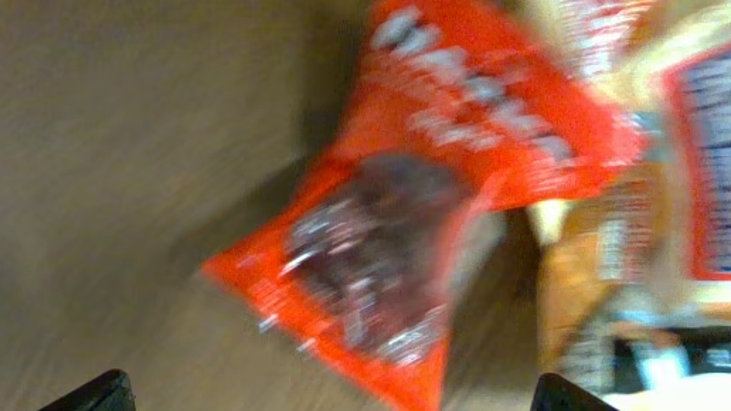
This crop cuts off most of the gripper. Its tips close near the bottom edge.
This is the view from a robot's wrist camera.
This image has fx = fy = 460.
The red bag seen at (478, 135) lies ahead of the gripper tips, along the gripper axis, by 98 mm.
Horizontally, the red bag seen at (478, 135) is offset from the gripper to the right.
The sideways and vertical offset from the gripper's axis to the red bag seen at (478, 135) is 54 mm right and 32 mm up.
